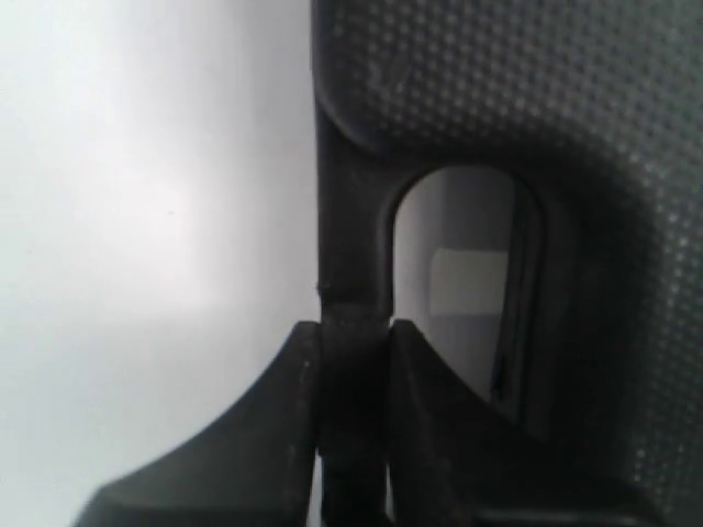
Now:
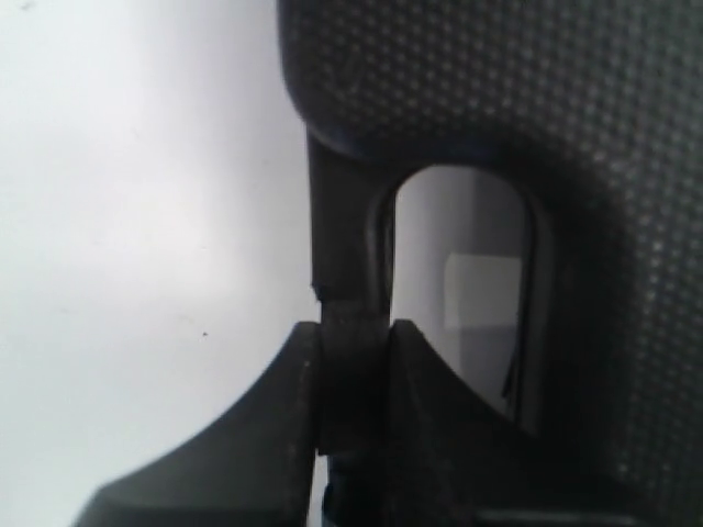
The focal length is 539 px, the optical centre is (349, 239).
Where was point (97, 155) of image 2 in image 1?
out of view
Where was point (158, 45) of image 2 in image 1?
out of view
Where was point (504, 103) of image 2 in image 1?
moved
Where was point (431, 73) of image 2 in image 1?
moved
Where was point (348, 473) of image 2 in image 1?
moved
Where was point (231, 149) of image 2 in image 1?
out of view
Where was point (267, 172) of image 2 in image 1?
out of view
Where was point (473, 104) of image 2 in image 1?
moved
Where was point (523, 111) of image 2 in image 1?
moved
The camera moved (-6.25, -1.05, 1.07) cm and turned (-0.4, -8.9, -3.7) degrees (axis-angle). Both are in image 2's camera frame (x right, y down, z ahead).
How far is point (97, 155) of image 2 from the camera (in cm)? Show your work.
In image 1: out of view, so can't triangulate
Depth by eye ~ 15.8 cm
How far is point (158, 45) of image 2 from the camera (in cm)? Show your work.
In image 1: out of view, so can't triangulate
Depth by eye ~ 14.3 cm
